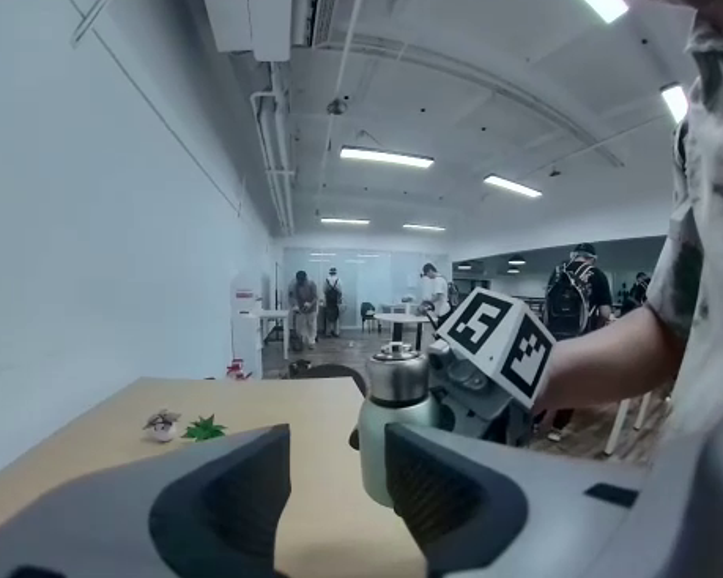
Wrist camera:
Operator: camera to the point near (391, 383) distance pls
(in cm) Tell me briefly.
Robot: The depth at the point near (391, 383) is 16cm.
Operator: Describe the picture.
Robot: A gripper's dark jaws reach over a light wooden table with a pale green bottle and small plant-like items, while people stand in a large white-walled room behind.
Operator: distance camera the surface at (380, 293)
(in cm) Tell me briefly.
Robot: From the lens, the surface at (380, 293) is about 560cm away.
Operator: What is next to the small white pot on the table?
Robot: A green leafy object
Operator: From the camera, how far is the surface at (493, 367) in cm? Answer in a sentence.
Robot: As far as I can tell, the surface at (493, 367) is 15cm from the camera.
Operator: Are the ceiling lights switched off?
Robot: No, the ceiling lights are on.
